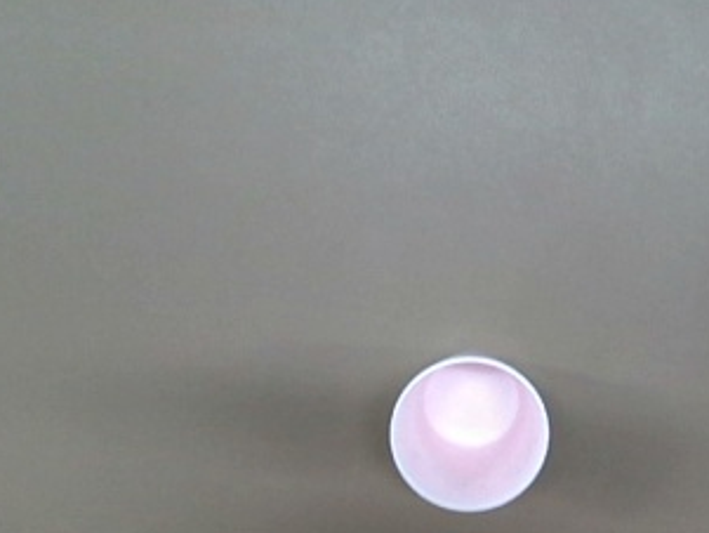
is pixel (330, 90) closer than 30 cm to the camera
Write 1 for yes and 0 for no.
0
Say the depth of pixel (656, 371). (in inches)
19.6 in
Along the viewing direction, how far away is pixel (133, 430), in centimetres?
53.9 cm
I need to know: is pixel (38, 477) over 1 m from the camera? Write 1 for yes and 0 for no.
0
